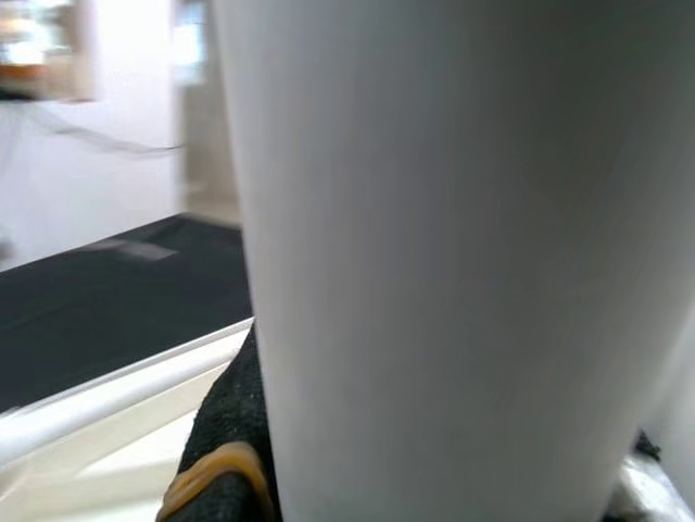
> Please tell me whether the surface at (53, 473) or the surface at (325, 58) is farther from the camera.
Options: the surface at (325, 58) | the surface at (53, 473)
the surface at (53, 473)
> Please tell me whether the surface at (156, 385) or the surface at (390, 131) is farther from the camera.
Options: the surface at (156, 385) | the surface at (390, 131)
the surface at (156, 385)
> Using depth, how far is the surface at (526, 225) from the surface at (53, 473)?
Options: 75 centimetres | 37 centimetres
37 centimetres
> Looking at this photo, what's the depth of the surface at (501, 367)?
Options: 5 centimetres | 2 centimetres
5 centimetres
> depth of the surface at (282, 200)
Options: 5 centimetres | 8 centimetres | 4 centimetres
5 centimetres
> What's the 3D distance the surface at (501, 367) to the surface at (156, 385)?
Options: 22 centimetres | 68 centimetres | 39 centimetres
39 centimetres
